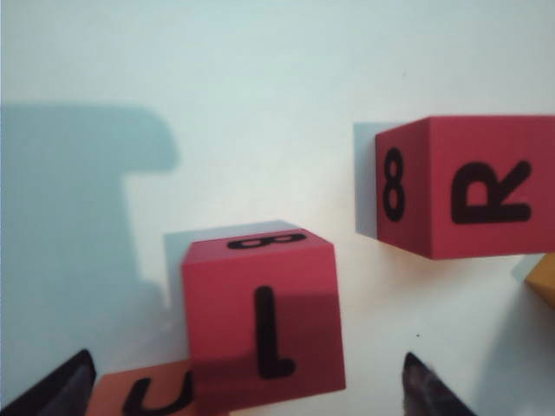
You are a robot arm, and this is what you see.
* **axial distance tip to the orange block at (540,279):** 0.086 meters
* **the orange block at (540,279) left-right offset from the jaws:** right: 0.131 meters
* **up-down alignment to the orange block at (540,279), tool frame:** down: 0.042 meters
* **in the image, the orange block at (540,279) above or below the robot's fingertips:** above
